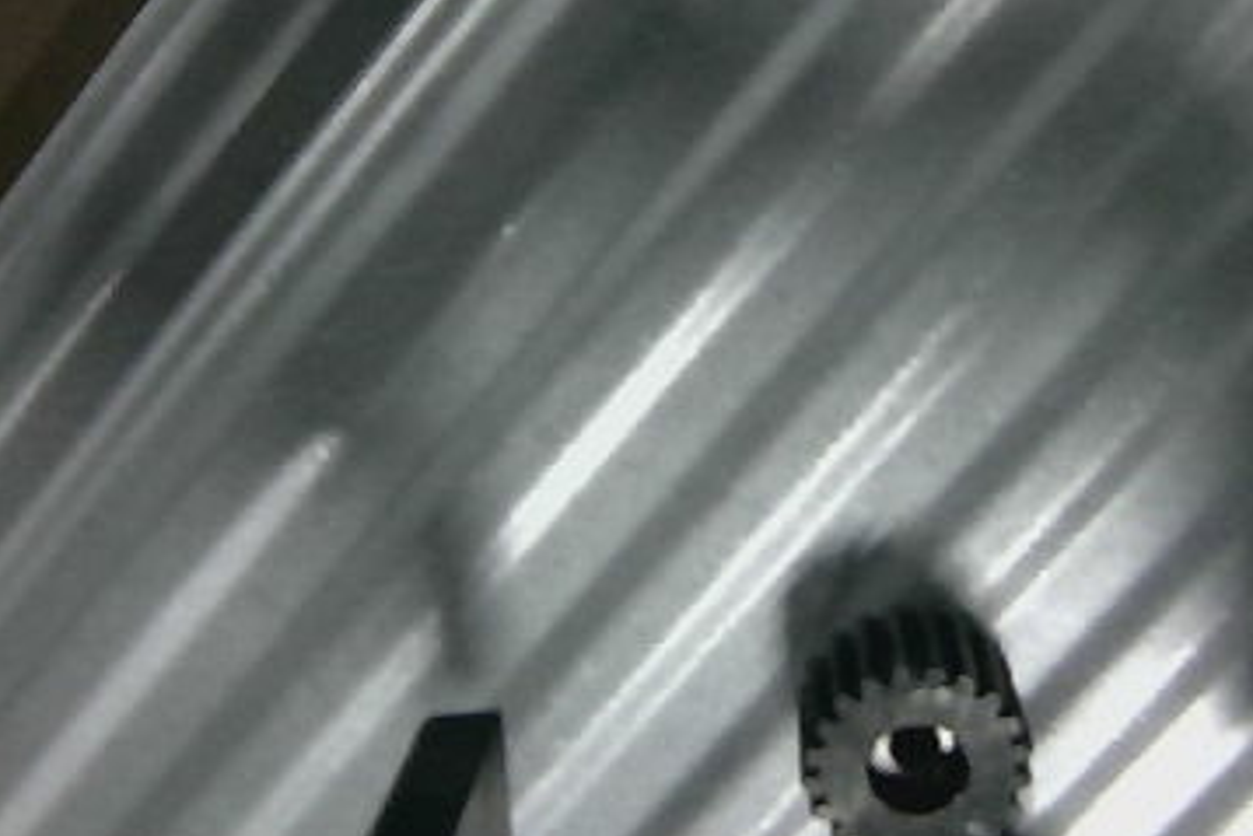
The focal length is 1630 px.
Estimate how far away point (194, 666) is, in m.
0.164
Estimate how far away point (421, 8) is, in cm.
15.0
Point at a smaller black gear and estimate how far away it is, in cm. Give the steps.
Location: (911, 725)
Opposite edges: (803, 736), (1027, 736)
Size in pixels = 1027 - 803 = 224 px
Physical size ≈ 2.1 cm
Distance from the camera = focal length × physical size / size in pixels = 1630 × 2.1 / 224 = 15.3 cm
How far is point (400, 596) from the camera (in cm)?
16.2
